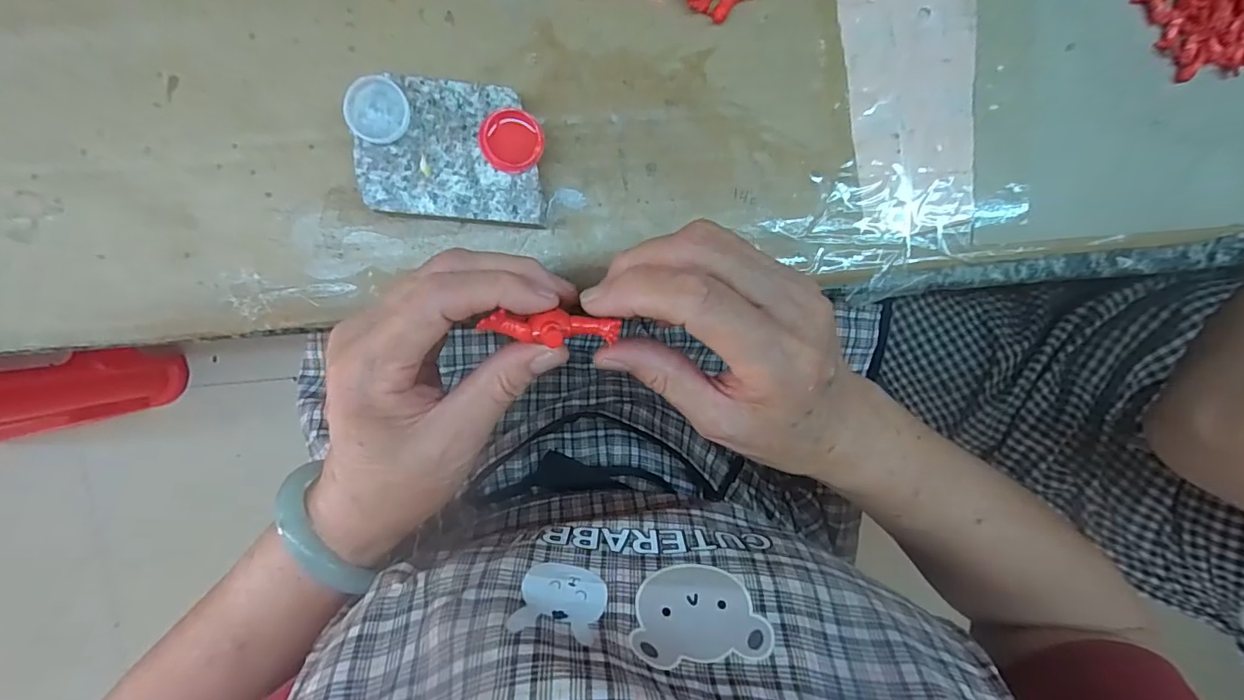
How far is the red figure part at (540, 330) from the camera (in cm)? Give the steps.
Opposite edges: (485, 316), (617, 340)
True size ≈ 5.0 cm
Size in the image = √((617 - 485)² + (340 - 316)²) = 134 px
Focal length ≈ 520 px
Depth = focal length × true size / size in the image = 520 × 5.0 / 134 = 19.4 cm
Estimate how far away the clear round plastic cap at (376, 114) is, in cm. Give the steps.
Opposite edges: (378, 74), (378, 144)
True size ≈ 3.1 cm
Size in the image = 144 - 74 = 70 px
Depth = focal length × true size / size in the image = 520 × 3.1 / 70 = 23.0 cm
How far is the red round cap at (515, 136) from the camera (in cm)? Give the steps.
Opposite edges: (478, 140), (545, 140)
True size ≈ 3.0 cm
Size in the image = 545 - 478 = 67 px
Depth = focal length × true size / size in the image = 520 × 3.0 / 67 = 23.3 cm
